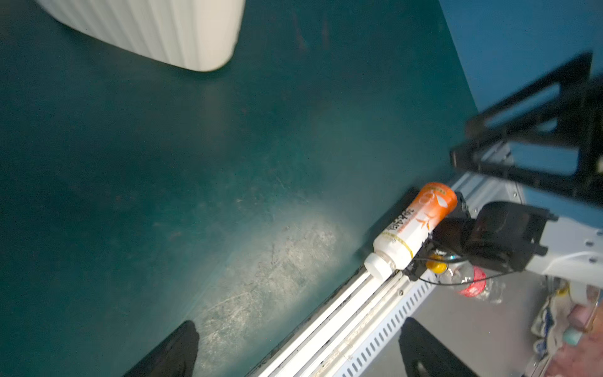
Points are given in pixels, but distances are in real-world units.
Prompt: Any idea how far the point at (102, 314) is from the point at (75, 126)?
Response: 0.192 metres

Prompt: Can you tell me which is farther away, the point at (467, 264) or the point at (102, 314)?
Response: the point at (467, 264)

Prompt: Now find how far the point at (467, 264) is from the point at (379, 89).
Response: 0.327 metres

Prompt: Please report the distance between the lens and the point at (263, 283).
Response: 0.297 metres

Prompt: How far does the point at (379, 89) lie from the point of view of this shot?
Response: 0.372 metres

